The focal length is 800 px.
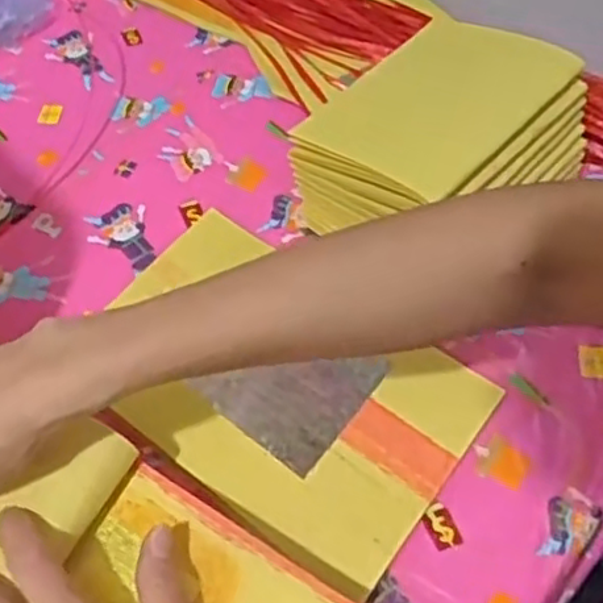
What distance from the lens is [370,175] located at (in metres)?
0.480

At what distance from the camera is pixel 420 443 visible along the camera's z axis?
1.589ft

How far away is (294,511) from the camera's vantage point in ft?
1.514

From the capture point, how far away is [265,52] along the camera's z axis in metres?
0.666

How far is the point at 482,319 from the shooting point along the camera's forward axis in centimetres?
36.6

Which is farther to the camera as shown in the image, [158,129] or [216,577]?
[158,129]

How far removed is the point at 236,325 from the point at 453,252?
9.7 cm

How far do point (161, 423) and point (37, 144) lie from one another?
0.882ft

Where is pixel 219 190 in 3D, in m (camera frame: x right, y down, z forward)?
(-0.061, -0.082, 0.586)

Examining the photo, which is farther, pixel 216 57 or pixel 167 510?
pixel 216 57

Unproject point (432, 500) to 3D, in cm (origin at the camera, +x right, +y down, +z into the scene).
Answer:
(6.9, 10.6, 46.9)

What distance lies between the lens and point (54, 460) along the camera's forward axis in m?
0.403

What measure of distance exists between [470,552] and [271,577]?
12.0cm

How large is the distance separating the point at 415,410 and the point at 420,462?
0.030m

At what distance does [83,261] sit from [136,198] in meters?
0.064

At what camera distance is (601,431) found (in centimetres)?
50.4

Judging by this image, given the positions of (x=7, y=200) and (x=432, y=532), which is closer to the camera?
(x=432, y=532)

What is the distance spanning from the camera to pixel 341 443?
0.481 meters

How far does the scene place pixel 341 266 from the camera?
1.152ft

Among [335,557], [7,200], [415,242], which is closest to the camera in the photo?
[415,242]

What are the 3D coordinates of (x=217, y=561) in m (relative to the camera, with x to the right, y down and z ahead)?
(-0.041, 0.123, 0.404)

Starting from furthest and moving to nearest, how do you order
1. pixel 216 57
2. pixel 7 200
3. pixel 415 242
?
1. pixel 216 57
2. pixel 7 200
3. pixel 415 242

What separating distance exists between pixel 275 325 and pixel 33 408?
111 millimetres
